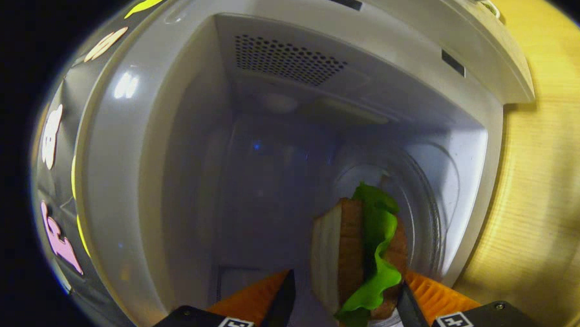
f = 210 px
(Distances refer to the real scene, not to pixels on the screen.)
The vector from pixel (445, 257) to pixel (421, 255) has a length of 2.1 cm.
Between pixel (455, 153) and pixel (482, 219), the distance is 6.3 cm.
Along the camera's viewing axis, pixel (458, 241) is 9.5 cm out.
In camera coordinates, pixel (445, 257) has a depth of 10.0 cm.
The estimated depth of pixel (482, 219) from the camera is 9.8 cm.
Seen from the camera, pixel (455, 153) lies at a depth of 11.1 cm.
